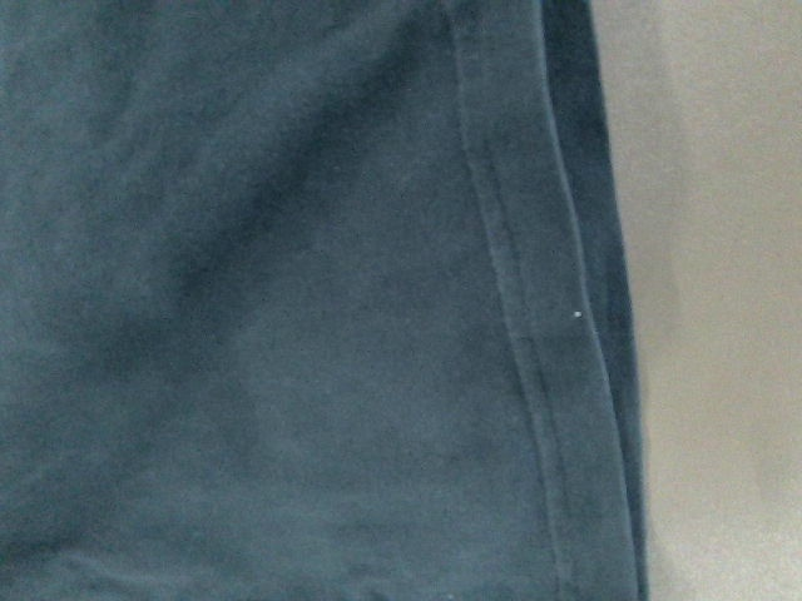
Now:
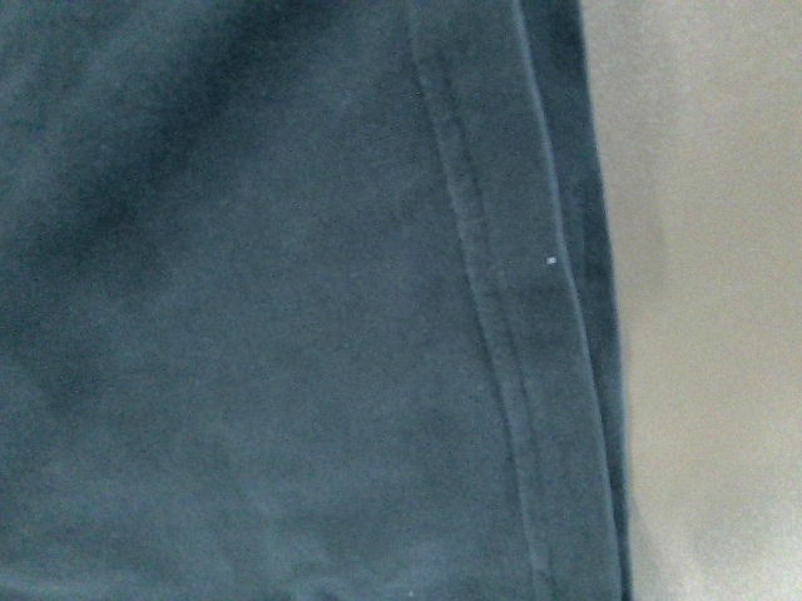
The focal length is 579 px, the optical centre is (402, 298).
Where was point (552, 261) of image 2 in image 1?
[578, 314]
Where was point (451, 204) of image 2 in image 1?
[492, 264]
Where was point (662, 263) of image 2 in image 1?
[676, 314]
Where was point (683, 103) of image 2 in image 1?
[695, 179]
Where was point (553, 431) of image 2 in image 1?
[579, 456]
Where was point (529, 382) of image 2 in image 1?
[558, 414]
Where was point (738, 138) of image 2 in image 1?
[743, 209]
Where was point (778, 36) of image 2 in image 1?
[779, 124]
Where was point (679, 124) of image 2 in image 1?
[691, 197]
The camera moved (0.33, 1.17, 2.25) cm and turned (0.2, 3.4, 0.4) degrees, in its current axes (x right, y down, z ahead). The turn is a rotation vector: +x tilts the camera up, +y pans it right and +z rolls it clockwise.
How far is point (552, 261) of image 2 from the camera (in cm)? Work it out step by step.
Same point in image 1: (578, 314)
Lens distortion: small
Corrected for the turn = (578, 314) rotated by (-0.2, -3.4, -0.4) degrees = (541, 315)
Parallax in y = 315 - 261 = 54 px
Pixels from centre = 315 - 298 = 17 px
Depth = (focal length · move down - pixels from centre · move ahead) / parallax = (579 · 1.17 - 17 · 2.25) / 54 = (677.43 - 38.25) / 54 = 639.18 / 54 = 11.8 cm
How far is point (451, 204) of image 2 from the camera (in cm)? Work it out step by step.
Same point in image 1: (492, 264)
Lens distortion: small
Corrected for the turn = (492, 264) rotated by (-0.2, -3.4, -0.4) degrees = (457, 266)
Parallax in y = 266 - 204 = 62 px
Pixels from centre = 266 - 298 = -32 px
Depth = (focal length · move down - pixels from centre · move ahead) / parallax = (579 · 1.17 - (-32) · 2.25) / 62 = (677.43 - (-72)) / 62 = 749.43 / 62 = 12.1 cm
